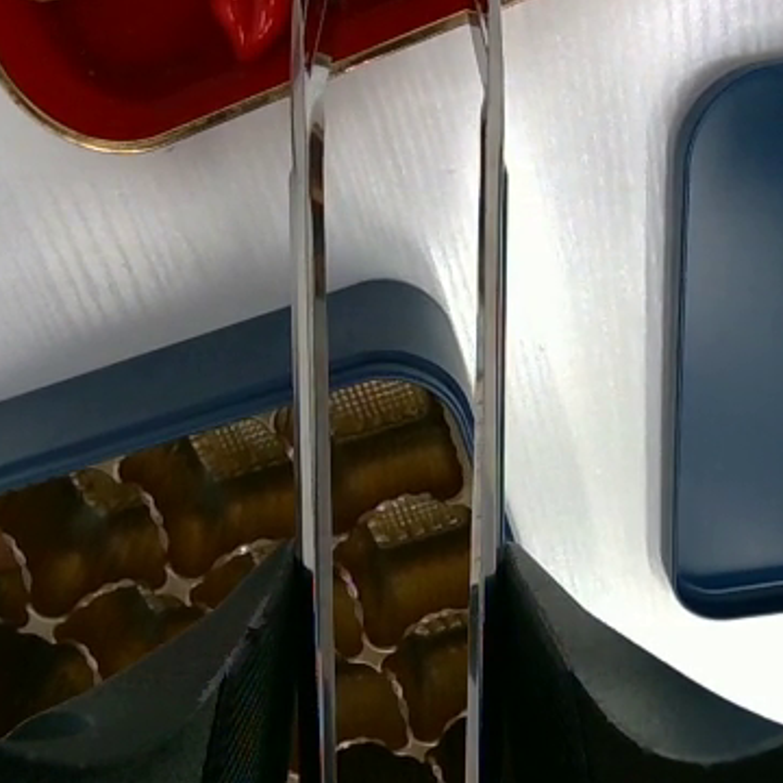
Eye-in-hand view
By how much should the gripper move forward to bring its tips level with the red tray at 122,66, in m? 0.132 m.
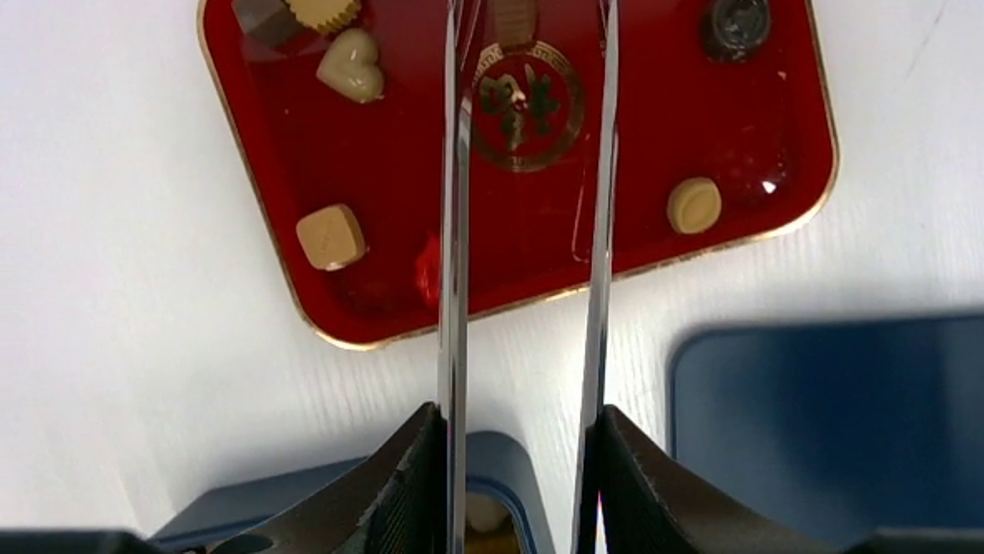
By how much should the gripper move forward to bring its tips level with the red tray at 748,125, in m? 0.169 m.
